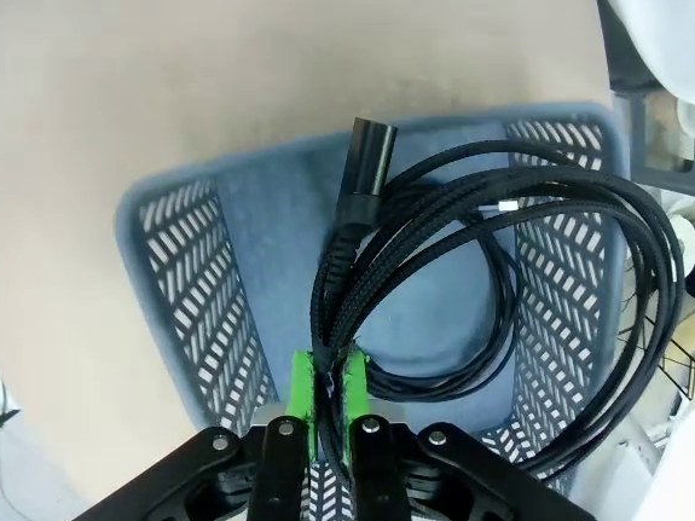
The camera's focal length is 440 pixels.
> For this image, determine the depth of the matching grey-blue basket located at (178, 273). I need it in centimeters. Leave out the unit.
20.4
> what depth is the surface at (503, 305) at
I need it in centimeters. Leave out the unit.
31.9
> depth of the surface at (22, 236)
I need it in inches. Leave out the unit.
11.4
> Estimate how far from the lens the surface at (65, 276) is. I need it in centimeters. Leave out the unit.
30.5
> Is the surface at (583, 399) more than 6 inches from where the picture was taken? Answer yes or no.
yes
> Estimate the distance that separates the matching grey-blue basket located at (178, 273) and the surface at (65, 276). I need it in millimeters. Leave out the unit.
178
